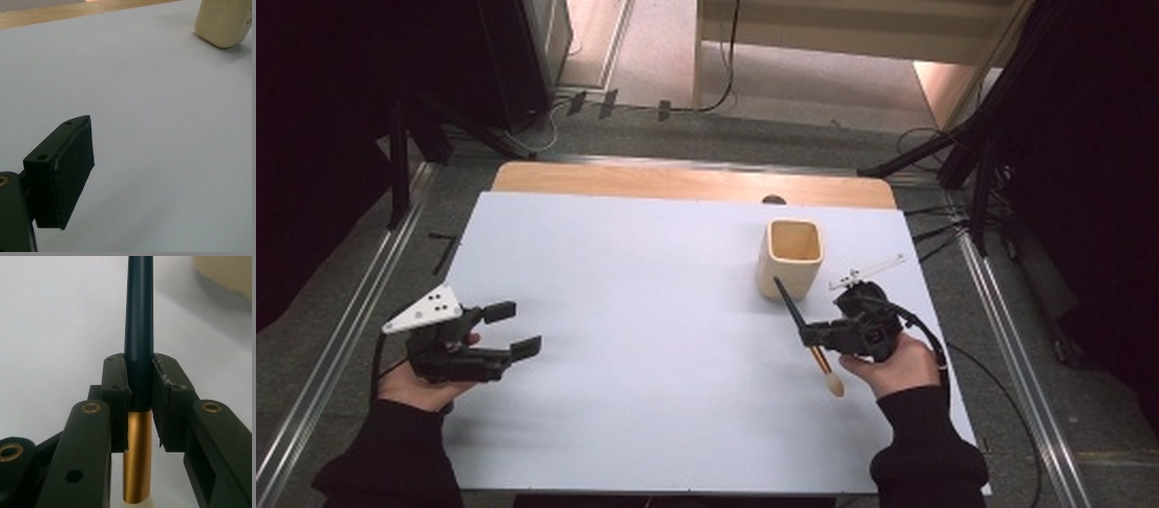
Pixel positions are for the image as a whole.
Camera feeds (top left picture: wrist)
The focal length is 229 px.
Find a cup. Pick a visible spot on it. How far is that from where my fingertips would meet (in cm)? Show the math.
Where the fingertips would meet: at (171, 141), depth ~ 11.4 cm
Cup: at (226, 20), depth ~ 37.5 cm
Ahead = object depth - fingertip depth = 37.5 - 11.4 = 26.1 cm
Right of the fingertips ~ 11.3 cm
Down from the fingertips ~ -18.2 cm
Distance = sqrt(ahead**2 + right**2 + down**2) = sqrt(26.1**2 + 11.3**2 + (-18.2)**2) = 33.8 cm
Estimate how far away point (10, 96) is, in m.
0.229
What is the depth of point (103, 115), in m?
0.238
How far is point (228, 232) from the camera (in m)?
0.177
